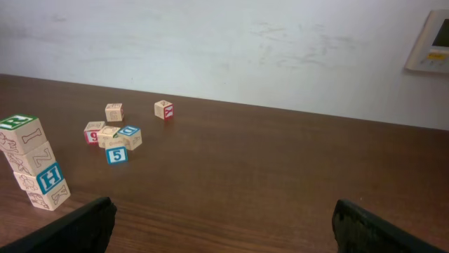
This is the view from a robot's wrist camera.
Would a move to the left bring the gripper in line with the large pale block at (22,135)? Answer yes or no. yes
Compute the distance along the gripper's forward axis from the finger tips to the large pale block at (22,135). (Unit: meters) around 0.135 m
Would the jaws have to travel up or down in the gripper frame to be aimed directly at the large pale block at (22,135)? down
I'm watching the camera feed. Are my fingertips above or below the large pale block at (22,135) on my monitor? below
